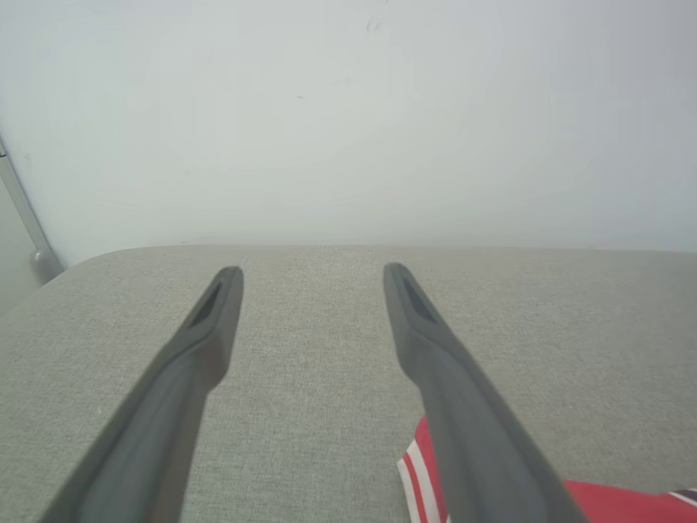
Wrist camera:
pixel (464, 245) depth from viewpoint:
650 mm
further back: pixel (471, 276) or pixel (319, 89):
pixel (319, 89)
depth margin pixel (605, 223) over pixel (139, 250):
144 mm
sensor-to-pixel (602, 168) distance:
570 mm
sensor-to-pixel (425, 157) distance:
572 mm
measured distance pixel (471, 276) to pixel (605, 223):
395 mm
